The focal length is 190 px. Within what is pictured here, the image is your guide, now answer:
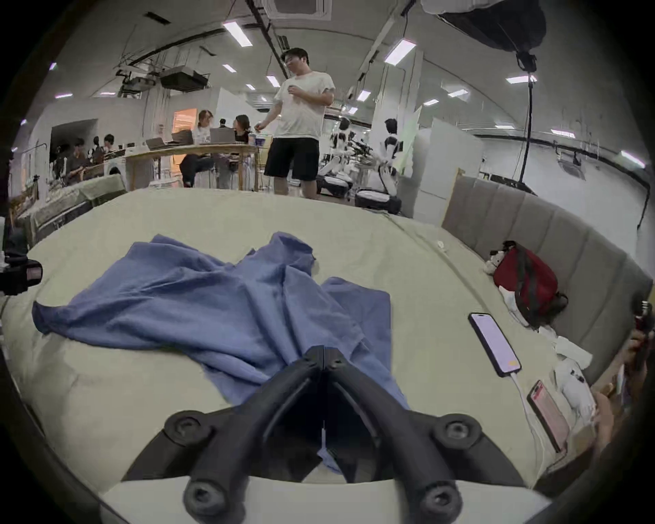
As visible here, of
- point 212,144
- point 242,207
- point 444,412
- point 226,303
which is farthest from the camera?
point 212,144

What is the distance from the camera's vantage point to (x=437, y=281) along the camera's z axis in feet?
1.44

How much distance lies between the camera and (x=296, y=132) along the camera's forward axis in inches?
54.86

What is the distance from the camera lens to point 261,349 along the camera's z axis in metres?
0.20

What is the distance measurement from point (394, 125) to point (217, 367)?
3200 mm

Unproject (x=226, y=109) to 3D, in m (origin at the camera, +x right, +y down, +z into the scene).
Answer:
(-3.522, -5.303, 4.753)

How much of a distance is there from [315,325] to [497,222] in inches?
33.83

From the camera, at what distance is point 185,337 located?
0.17 metres

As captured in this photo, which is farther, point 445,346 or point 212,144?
point 212,144

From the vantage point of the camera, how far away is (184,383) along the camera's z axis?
0.464 ft

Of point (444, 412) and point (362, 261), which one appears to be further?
point (362, 261)

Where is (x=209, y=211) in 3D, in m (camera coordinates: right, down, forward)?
(-0.414, -0.178, 0.584)

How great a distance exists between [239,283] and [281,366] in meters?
0.13

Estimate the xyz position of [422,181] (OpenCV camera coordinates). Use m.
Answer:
(1.473, -1.253, 2.619)

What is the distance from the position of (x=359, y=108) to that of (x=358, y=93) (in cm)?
88.2

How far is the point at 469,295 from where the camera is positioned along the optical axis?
40.7cm

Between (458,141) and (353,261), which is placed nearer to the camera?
(353,261)

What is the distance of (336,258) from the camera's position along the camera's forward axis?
44.8cm

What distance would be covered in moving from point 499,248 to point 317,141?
1.54 metres

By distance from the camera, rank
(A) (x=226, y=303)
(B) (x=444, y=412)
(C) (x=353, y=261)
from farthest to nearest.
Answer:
(C) (x=353, y=261) → (A) (x=226, y=303) → (B) (x=444, y=412)

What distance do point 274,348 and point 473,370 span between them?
0.984 ft

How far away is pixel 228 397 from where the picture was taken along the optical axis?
0.486ft

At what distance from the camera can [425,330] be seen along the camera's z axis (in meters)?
0.29
